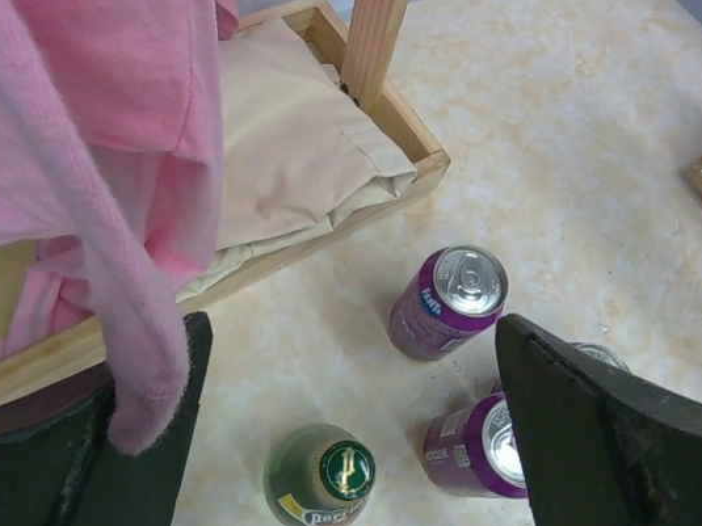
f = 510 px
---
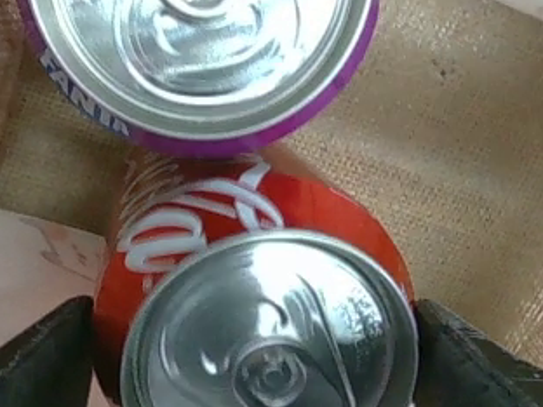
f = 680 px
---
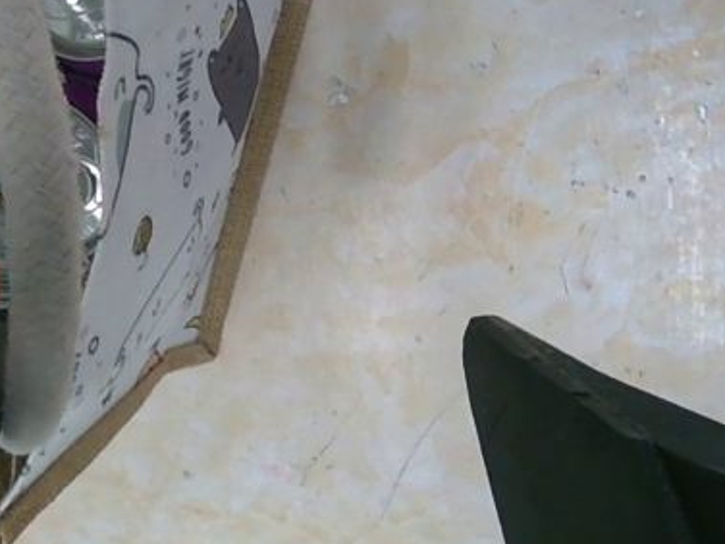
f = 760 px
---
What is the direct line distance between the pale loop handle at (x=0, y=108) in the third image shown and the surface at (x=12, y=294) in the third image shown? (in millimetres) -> 27
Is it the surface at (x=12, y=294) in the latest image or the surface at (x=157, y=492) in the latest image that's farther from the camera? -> surface at (x=157, y=492) in the latest image
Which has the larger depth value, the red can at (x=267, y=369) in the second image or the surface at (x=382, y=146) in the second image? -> surface at (x=382, y=146) in the second image
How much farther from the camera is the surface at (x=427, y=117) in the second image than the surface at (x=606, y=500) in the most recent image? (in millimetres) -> 128
